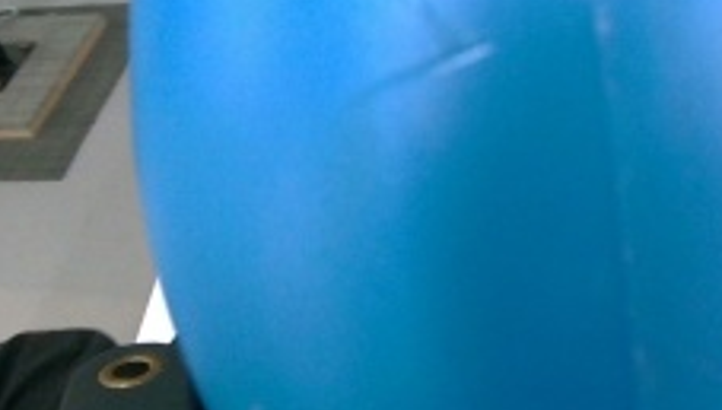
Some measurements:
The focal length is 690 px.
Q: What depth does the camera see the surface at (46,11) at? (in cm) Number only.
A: 179.2
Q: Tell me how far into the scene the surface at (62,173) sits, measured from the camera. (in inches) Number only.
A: 54.8
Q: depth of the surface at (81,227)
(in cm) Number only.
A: 128.9
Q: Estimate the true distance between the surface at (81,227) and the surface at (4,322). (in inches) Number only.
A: 8.1
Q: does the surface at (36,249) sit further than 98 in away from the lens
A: no
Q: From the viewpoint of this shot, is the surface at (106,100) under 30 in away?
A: no
